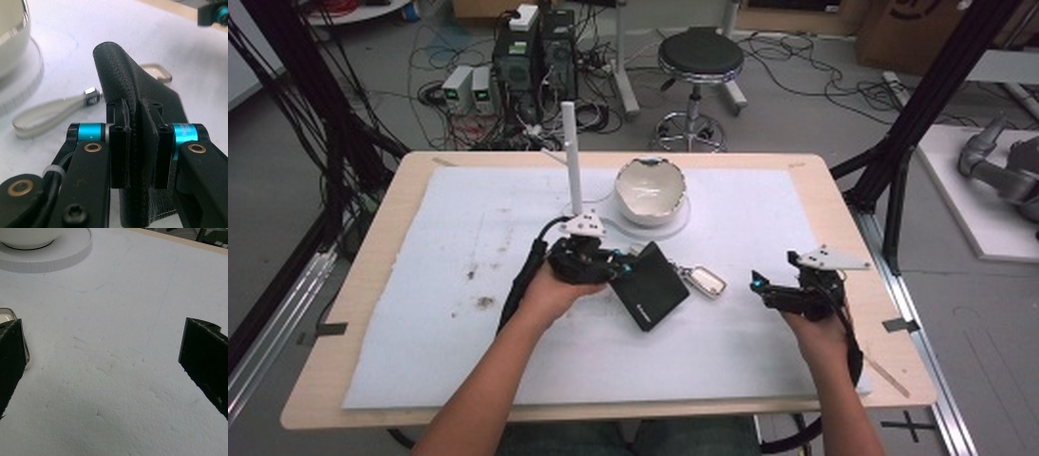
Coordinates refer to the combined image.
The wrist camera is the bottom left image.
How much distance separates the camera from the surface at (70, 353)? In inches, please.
~7.0in
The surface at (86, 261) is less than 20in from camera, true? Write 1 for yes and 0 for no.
1
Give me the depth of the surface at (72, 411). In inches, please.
~5.7in
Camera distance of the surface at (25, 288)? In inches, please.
~8.9in
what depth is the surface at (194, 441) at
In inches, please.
~5.8in
